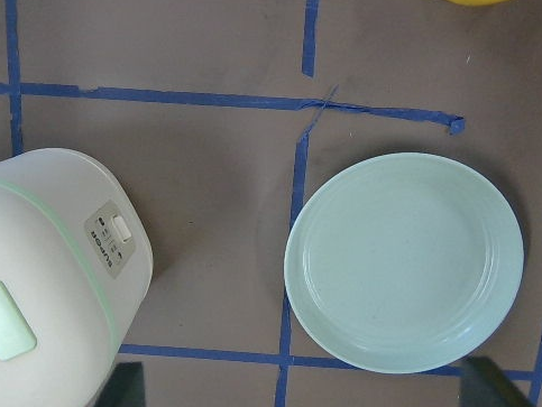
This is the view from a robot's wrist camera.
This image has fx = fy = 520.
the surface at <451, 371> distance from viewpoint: 497 millimeters
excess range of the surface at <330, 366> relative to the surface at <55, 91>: 67 millimeters
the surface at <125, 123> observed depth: 436 millimeters
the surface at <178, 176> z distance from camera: 448 millimeters
